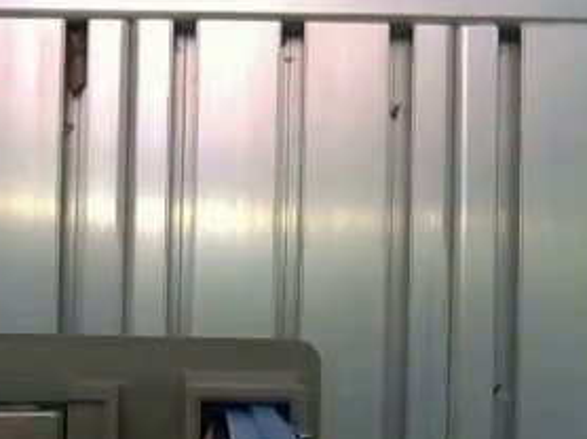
what depth is pixel x=507, y=423 at
In inches, please.
12.3
Camera distance of pixel x=571, y=435? In inches, please.
12.2
Give an estimate of the distance between pixel x=372, y=241 and pixel x=58, y=131. In inches, please.
4.8
